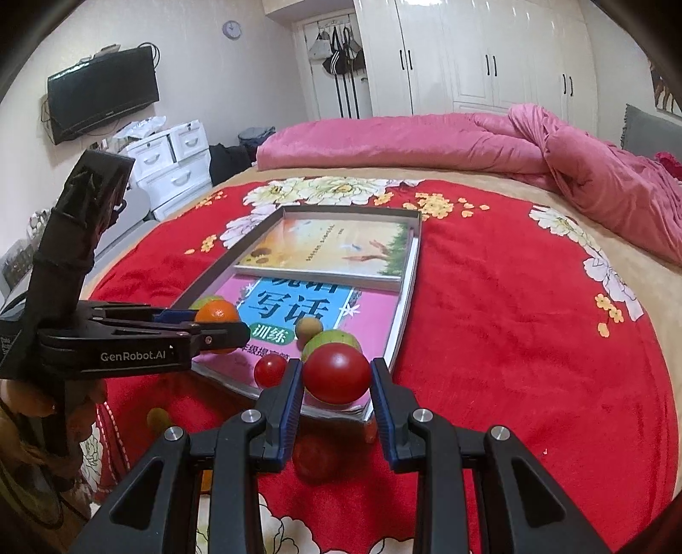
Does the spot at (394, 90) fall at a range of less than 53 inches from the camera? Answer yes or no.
no
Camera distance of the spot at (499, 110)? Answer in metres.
1.586
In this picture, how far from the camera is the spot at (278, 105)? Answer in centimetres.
224.8
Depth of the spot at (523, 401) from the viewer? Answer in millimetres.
147
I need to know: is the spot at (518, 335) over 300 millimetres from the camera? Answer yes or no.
no
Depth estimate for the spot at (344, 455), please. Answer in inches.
5.8
